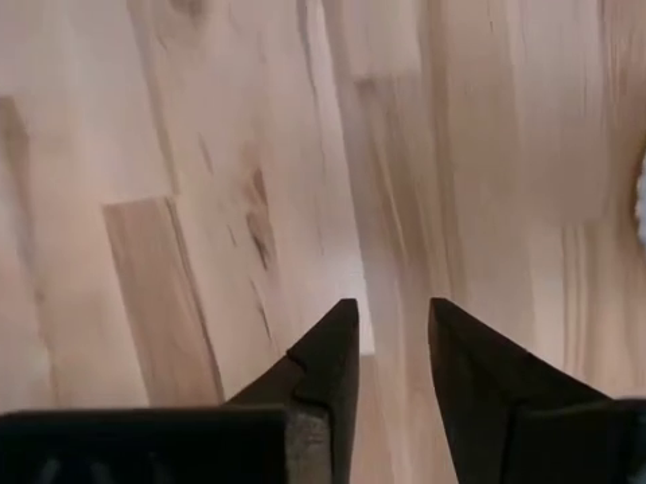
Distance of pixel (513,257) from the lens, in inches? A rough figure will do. 9in
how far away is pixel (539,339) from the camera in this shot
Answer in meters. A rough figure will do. 0.23m
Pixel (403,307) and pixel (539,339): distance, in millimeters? 76mm
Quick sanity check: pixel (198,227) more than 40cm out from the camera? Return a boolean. false
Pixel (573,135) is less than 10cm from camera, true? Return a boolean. false
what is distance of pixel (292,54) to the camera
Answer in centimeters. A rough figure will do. 22cm
